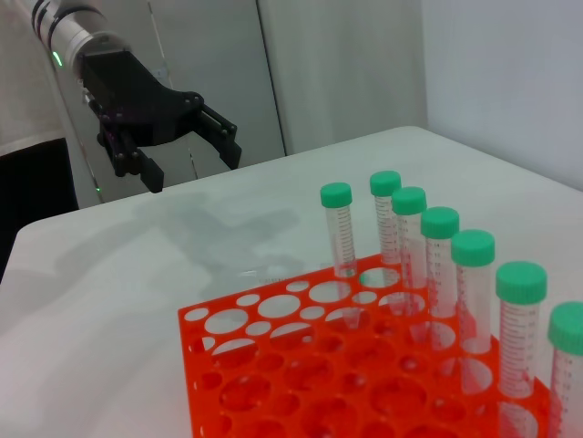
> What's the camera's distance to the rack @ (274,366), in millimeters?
347
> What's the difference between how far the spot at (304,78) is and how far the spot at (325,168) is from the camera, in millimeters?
908
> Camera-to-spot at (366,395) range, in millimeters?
309
